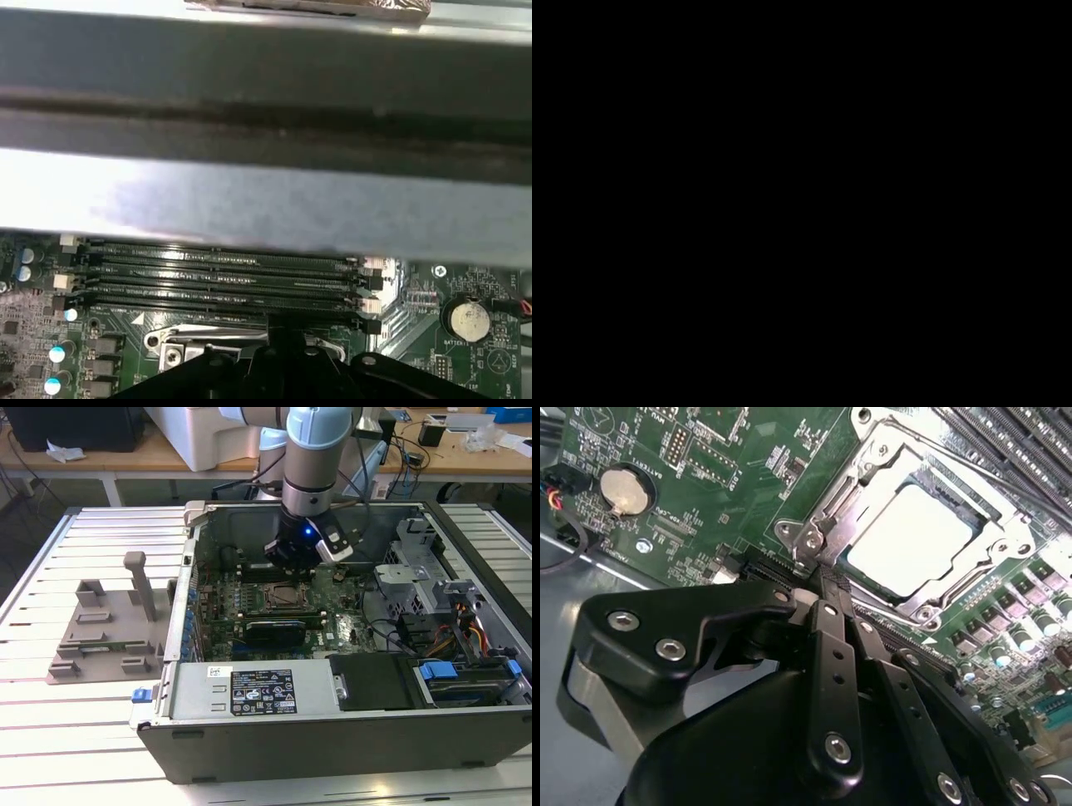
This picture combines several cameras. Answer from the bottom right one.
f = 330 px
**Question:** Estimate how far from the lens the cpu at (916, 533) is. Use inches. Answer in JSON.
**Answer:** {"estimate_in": 5.6}

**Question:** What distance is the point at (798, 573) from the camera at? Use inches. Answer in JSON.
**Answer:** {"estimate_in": 6.4}

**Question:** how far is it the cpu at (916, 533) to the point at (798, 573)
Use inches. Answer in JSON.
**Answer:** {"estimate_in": 2.2}

